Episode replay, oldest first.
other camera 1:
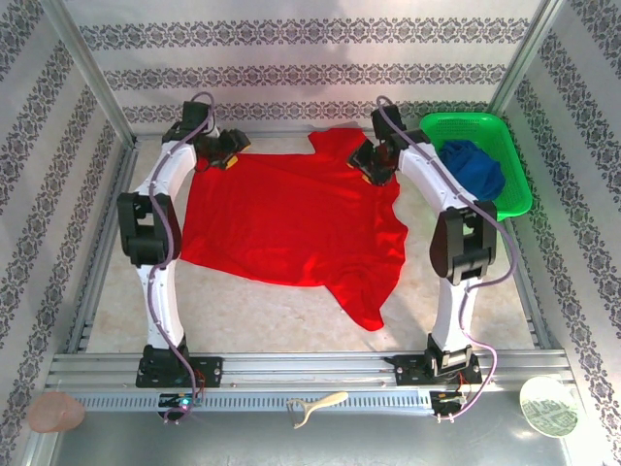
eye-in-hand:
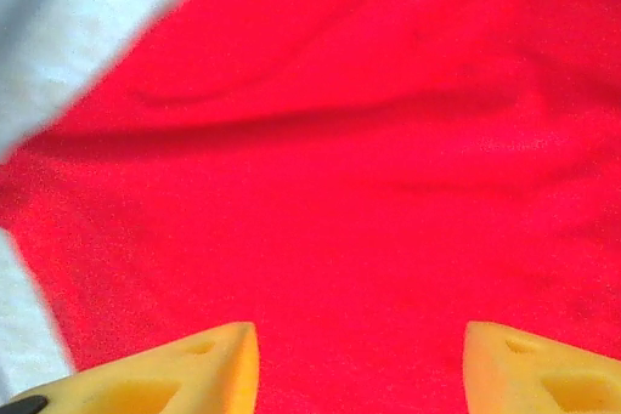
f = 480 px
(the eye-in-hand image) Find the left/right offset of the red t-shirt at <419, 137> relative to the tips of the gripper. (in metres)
right: 0.029 m
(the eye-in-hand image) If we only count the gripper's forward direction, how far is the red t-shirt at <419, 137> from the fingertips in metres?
0.145 m
